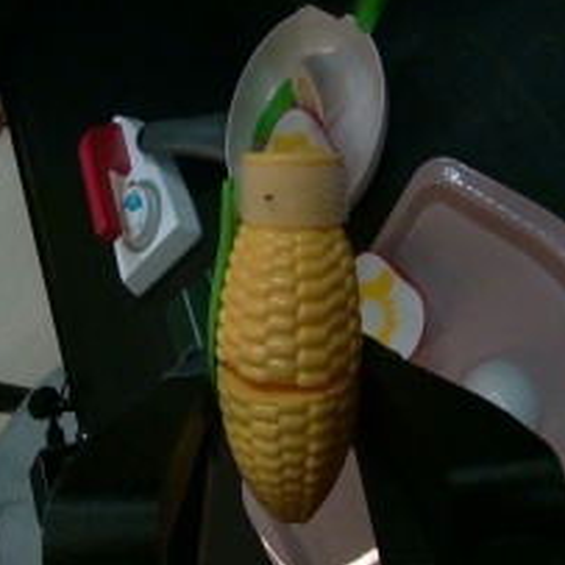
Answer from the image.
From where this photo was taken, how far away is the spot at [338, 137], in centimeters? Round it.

33 cm

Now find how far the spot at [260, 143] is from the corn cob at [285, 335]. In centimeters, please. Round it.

28 cm

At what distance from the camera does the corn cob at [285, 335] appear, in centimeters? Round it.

8 cm

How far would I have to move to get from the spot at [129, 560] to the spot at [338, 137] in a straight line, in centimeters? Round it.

30 cm

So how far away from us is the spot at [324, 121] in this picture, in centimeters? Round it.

33 cm

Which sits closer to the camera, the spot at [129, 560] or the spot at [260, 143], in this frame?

The spot at [129, 560]

